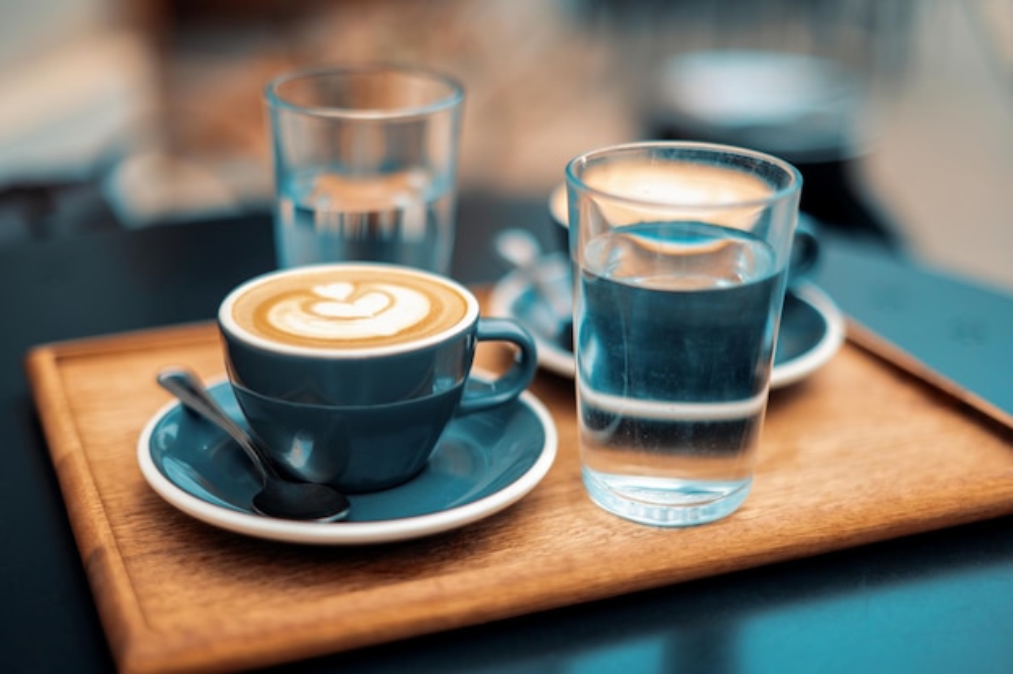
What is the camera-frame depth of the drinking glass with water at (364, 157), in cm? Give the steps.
Edge pixels: (364, 67), (364, 261)
Real span across the view ≈ 12.3 cm
Span in the image = 261 − 67 = 194 px
Focal length ≈ 1200 px
Depth = focal length × real span ÷ span in the image = 1200 × 12.3 ÷ 194 = 76.1 cm
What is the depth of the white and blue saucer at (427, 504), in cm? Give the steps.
Edge pixels: (139, 467), (555, 459)
Real span across the view ≈ 19.8 cm
Span in the image = √((555 − 139)² + (467 − 459)²) = 416 px
Depth = focal length × real span ÷ span in the image = 1200 × 19.8 ÷ 416 = 57.1 cm
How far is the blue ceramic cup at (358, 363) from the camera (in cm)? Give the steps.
Edge pixels: (226, 369), (536, 369)
Real span across the view ≈ 14.3 cm
Span in the image = 536 − 226 = 310 px
Depth = focal length × real span ÷ span in the image = 1200 × 14.3 ÷ 310 = 55.4 cm
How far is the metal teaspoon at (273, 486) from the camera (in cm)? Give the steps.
Edge pixels: (158, 374), (339, 520)
Real span across the view ≈ 10.7 cm
Span in the image = √((339 − 158)² + (520 − 374)²) = 233 px
Depth = focal length × real span ÷ span in the image = 1200 × 10.7 ÷ 233 = 55.1 cm
